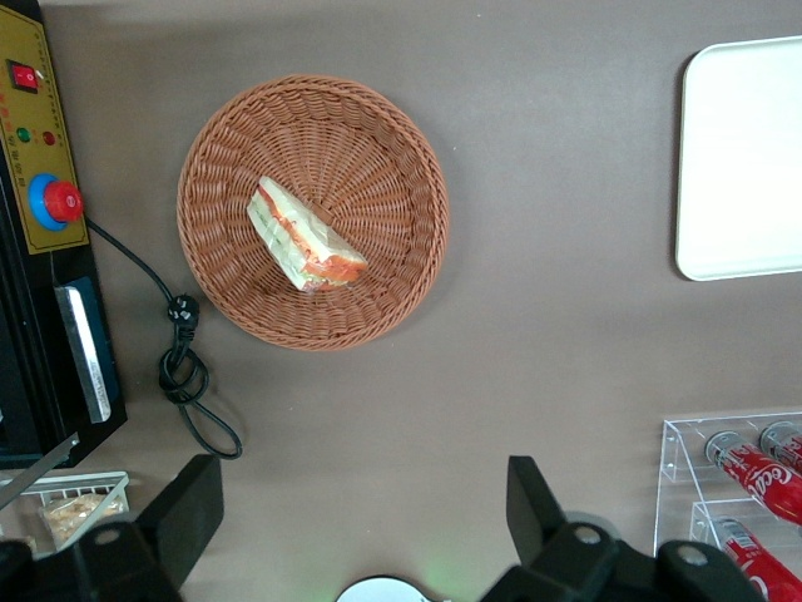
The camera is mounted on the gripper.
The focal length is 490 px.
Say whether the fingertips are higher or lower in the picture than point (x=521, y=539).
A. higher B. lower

A

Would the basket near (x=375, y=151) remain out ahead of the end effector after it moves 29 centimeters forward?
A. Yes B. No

A

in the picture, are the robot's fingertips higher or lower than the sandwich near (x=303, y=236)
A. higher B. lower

B

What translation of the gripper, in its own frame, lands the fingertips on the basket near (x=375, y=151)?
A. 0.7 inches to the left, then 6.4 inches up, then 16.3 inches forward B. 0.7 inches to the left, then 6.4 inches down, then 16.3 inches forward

A

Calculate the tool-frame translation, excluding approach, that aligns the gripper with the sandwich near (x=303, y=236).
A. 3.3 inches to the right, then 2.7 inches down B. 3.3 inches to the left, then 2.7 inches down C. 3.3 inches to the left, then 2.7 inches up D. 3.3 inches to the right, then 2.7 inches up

C

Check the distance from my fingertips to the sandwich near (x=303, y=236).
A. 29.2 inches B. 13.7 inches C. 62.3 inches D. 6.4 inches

B

